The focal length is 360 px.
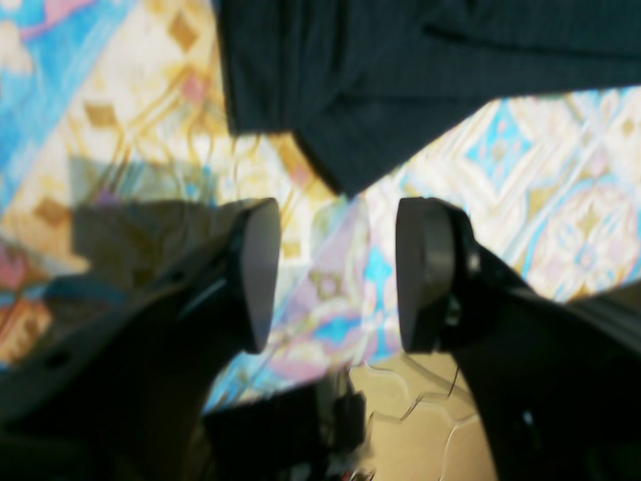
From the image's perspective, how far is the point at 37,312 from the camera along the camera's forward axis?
0.414ft

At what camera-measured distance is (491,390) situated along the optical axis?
7.9 cm

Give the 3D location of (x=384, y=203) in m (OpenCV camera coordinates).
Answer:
(0.026, -0.015, 0.146)

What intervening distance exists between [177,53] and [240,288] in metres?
0.08

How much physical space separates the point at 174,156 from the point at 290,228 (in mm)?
46

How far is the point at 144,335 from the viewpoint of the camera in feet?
0.22

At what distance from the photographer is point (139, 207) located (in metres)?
0.12

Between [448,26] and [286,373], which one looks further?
[286,373]

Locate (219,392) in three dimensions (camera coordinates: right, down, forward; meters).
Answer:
(-0.041, 0.062, 0.151)

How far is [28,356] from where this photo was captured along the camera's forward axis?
12.9 cm

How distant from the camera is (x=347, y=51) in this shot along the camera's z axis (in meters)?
0.13

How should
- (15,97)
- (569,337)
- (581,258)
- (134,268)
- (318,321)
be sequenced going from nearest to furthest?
(569,337) → (15,97) → (134,268) → (318,321) → (581,258)

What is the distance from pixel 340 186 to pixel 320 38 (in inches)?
1.99

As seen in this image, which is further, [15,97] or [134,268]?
[134,268]

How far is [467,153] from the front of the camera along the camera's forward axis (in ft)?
0.49

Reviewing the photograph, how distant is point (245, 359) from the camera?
0.491ft

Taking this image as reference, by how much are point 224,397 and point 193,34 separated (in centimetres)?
13.3

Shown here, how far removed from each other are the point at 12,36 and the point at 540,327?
149 millimetres

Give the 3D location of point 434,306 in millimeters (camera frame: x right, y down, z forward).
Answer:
(28, 16, 87)

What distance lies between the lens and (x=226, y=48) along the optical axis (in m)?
0.12

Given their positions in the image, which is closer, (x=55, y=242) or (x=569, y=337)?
(x=569, y=337)

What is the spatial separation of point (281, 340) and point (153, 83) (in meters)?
0.10

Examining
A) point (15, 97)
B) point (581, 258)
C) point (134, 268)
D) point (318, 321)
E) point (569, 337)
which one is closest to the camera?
point (569, 337)
